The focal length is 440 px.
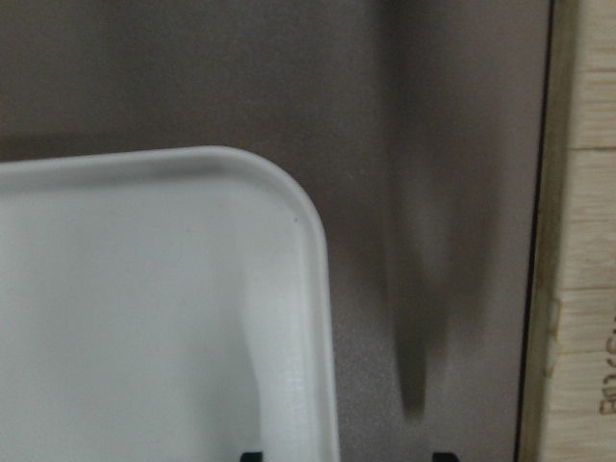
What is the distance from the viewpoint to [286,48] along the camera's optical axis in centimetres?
14.1

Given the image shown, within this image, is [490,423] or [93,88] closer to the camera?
[93,88]

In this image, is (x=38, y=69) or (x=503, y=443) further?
(x=503, y=443)

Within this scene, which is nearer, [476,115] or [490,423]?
[476,115]

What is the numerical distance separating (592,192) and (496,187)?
28 millimetres

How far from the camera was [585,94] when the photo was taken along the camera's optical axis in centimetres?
13.2

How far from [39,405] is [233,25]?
149 mm

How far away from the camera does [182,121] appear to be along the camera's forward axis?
14.4 centimetres

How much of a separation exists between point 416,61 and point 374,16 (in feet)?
0.063

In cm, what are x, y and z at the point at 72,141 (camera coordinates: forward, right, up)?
(14.3, -7.6, 2.9)

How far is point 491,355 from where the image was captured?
0.545 ft

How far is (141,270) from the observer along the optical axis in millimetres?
153

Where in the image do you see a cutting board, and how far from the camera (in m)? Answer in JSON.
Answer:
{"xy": [587, 241], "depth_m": 0.141}

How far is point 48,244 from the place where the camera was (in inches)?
5.88

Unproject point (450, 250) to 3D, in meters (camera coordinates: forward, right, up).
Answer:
(0.157, 0.050, -0.007)

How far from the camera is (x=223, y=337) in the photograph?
15.9cm

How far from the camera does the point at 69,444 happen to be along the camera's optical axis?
0.541 ft

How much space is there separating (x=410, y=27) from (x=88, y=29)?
10.0 centimetres
